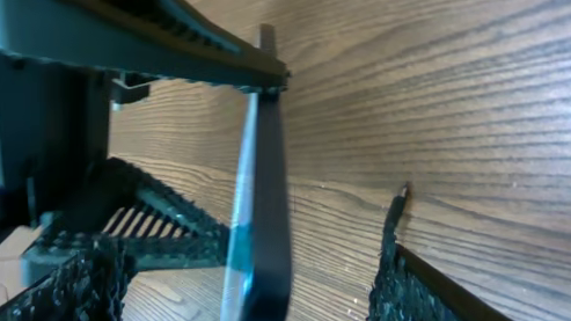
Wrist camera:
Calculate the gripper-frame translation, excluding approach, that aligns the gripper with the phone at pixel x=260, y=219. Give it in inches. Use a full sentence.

Depth aside, aligning with the phone at pixel x=260, y=219 needs a move of 0.1 inches right and 0.8 inches up.

